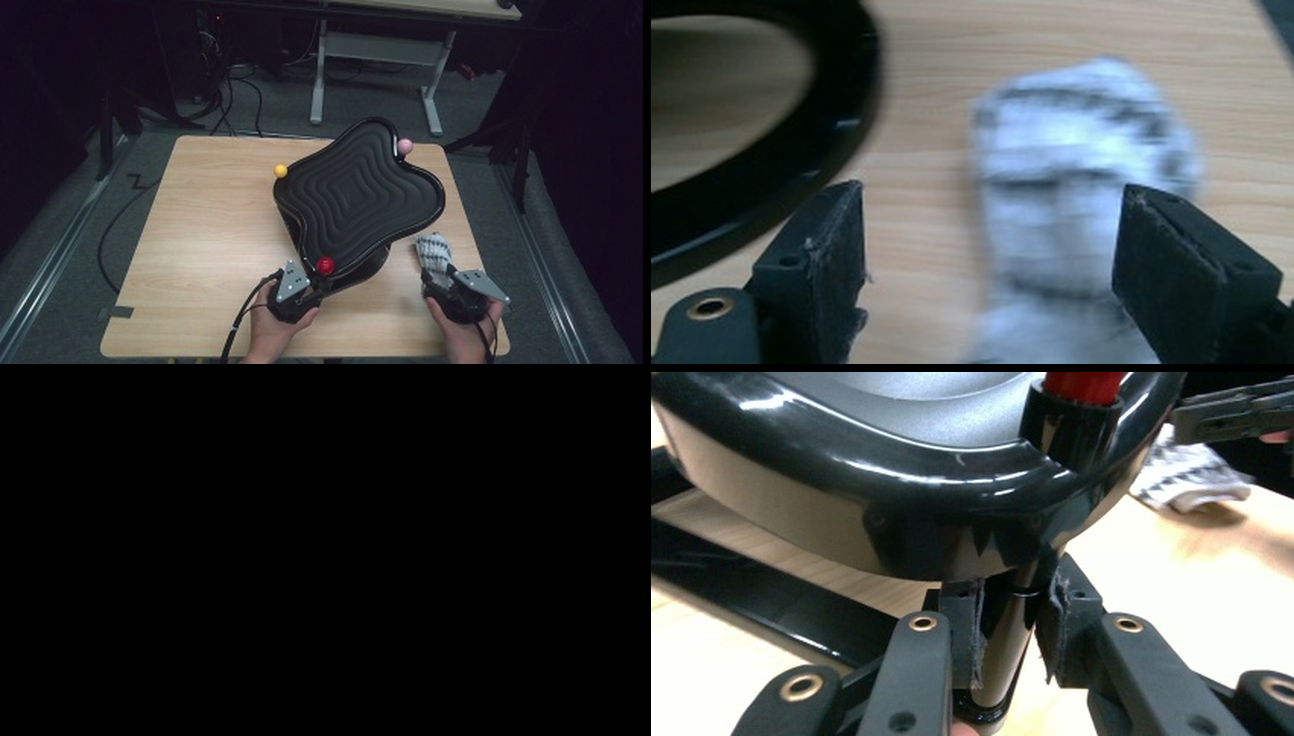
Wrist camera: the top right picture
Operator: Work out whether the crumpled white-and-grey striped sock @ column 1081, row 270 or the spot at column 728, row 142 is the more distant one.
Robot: The spot at column 728, row 142 is deeper.
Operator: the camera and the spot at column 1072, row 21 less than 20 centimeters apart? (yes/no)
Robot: no
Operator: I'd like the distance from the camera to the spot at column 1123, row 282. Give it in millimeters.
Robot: I'd estimate 106 millimeters.
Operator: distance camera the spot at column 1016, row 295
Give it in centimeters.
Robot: 16.1 centimeters or so.
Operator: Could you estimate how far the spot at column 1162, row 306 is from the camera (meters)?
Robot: About 0.089 meters.
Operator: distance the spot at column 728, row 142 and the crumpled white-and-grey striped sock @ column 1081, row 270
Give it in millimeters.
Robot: roughly 171 millimeters
